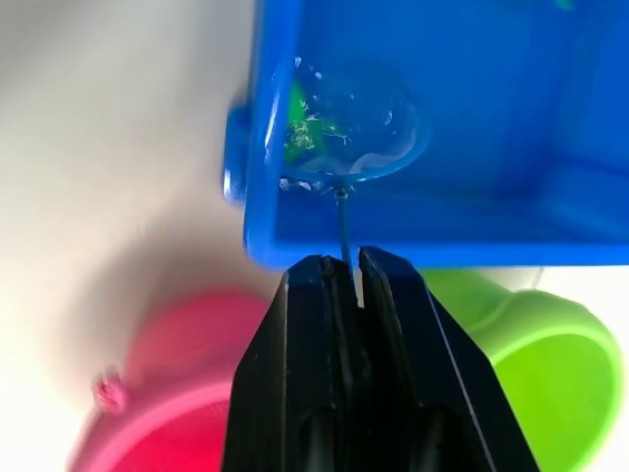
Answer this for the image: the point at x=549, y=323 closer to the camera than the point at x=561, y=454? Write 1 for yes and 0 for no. 1
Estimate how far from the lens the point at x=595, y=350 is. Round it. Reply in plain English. It's about 0.19 metres away.
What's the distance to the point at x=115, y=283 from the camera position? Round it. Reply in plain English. Approximately 0.21 metres.
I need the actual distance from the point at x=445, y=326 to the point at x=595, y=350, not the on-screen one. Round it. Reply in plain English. Best guess: 0.17 metres.
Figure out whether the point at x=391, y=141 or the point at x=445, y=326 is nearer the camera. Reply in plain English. The point at x=445, y=326 is closest.
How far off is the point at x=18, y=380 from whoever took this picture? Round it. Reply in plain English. Looks like 0.20 metres.
